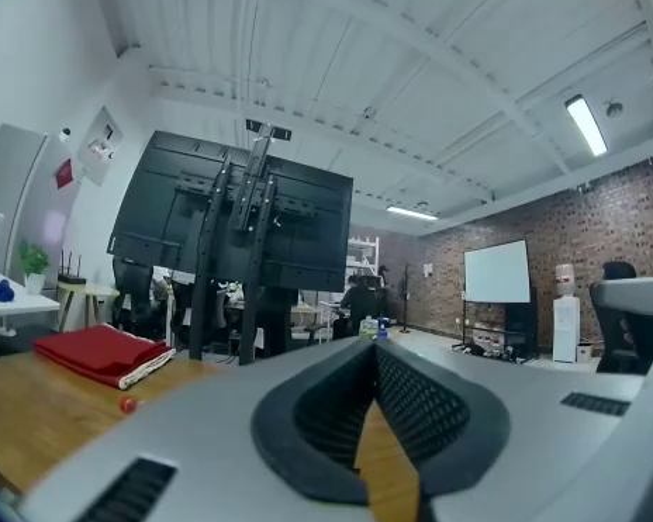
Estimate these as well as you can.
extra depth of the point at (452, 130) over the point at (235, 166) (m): 1.0
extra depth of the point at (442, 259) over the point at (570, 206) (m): 2.9
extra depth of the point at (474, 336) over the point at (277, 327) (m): 1.6
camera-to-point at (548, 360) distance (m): 2.0
